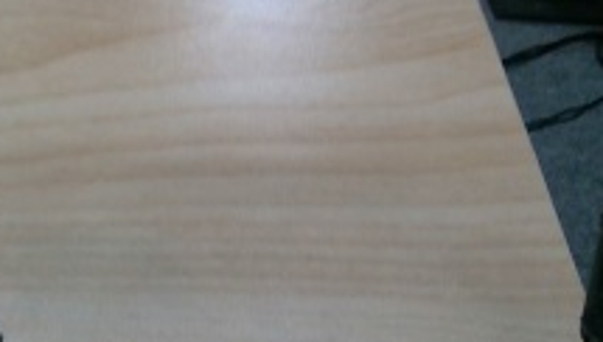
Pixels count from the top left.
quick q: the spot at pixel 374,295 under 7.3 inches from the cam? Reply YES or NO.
YES

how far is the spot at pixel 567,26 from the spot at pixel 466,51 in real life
53.1 inches

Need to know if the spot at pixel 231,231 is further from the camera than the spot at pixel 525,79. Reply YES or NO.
NO

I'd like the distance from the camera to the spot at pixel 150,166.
5.5 inches

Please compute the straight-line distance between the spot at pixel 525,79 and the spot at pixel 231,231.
48.9 inches

